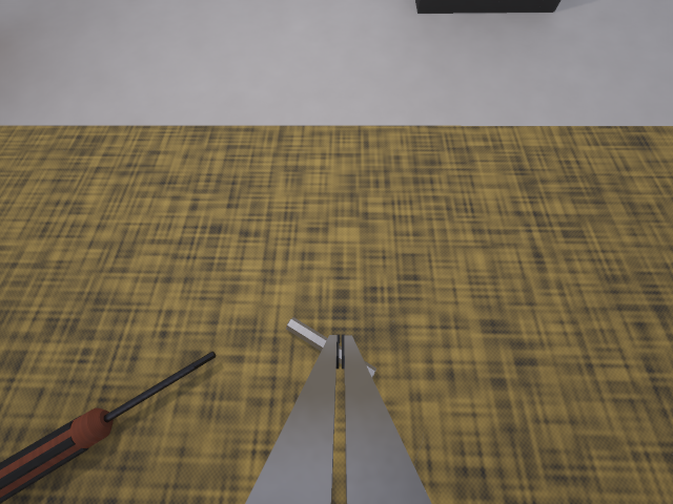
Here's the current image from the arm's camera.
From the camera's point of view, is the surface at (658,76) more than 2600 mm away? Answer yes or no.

No

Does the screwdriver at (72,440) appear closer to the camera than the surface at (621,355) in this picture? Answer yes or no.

Yes

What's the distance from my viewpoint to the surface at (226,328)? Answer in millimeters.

The camera is 157 mm from the surface at (226,328).

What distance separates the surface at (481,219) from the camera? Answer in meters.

Roughly 0.183 m from the viewpoint.

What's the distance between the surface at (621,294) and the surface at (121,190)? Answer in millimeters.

The distance is about 315 mm.

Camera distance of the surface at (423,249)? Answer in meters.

Roughly 0.175 m.

